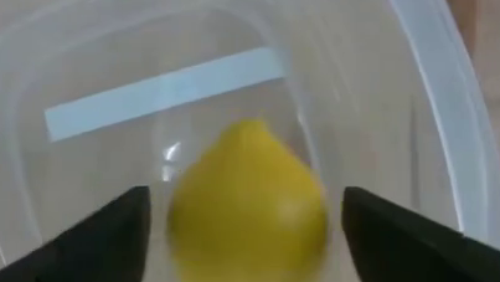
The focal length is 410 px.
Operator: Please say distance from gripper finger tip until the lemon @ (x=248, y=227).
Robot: ~0.010 meters
